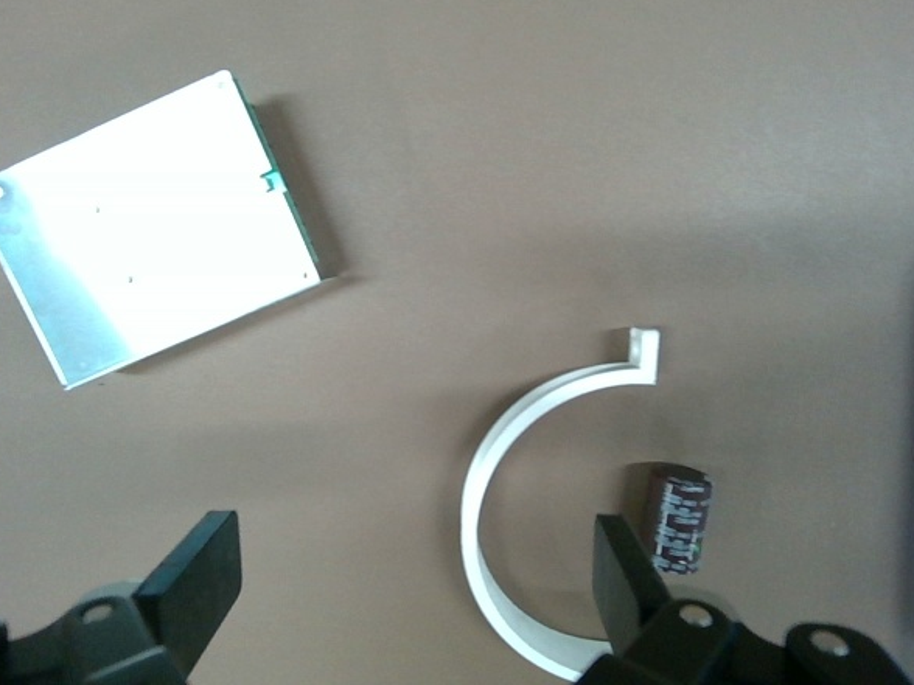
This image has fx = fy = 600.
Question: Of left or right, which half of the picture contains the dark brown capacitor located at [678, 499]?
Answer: Right.

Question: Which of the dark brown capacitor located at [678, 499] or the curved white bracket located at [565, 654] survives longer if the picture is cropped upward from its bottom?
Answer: The dark brown capacitor.

